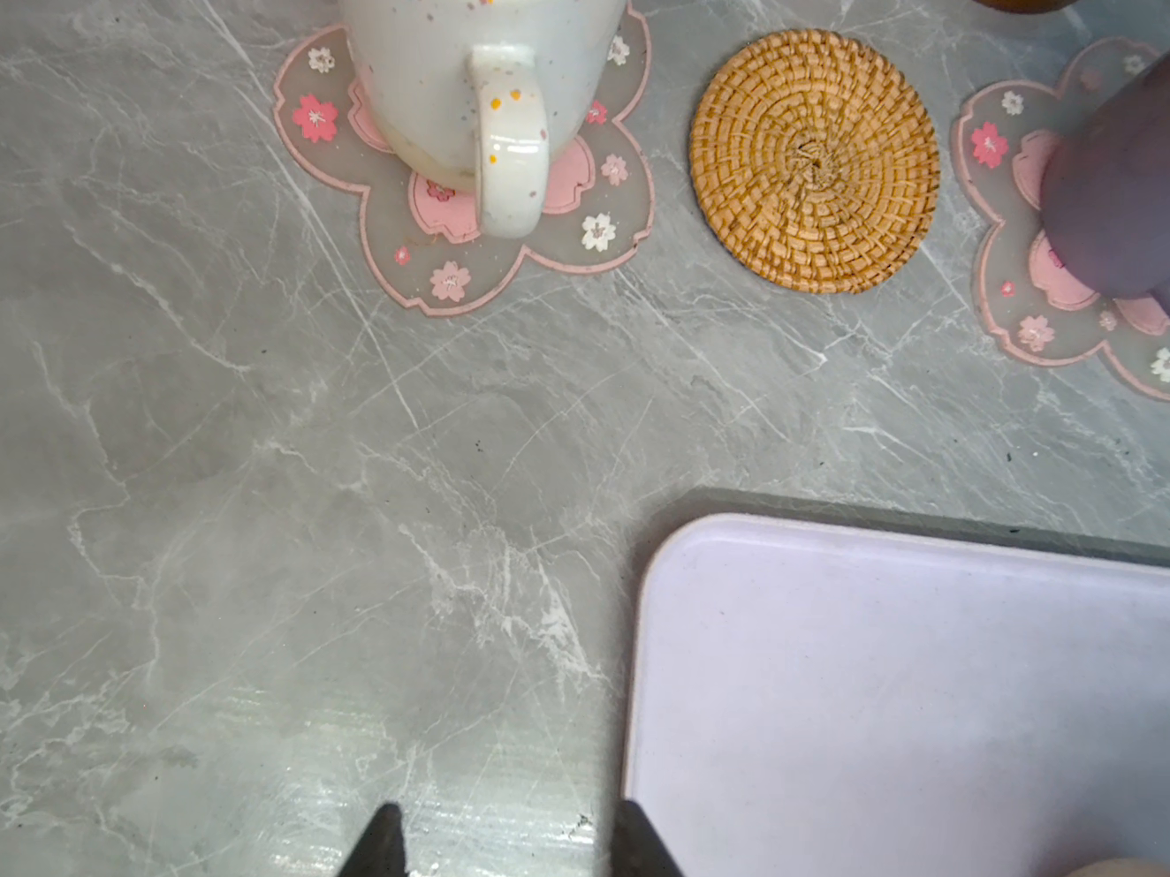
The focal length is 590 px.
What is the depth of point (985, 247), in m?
0.256
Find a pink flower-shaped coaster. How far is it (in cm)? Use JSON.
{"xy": [444, 268], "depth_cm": 23.1}
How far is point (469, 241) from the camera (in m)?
0.234
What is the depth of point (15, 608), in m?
0.210
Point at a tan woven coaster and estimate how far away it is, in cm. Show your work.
Position in the image: (809, 135)
Endpoints: (814, 30), (814, 291)
Size in the image = 291 - 30 = 261 px
True size: about 10.7 cm
Distance from the camera = focal length * true size / size in the image = 590 * 10.7 / 261 = 24.2 cm
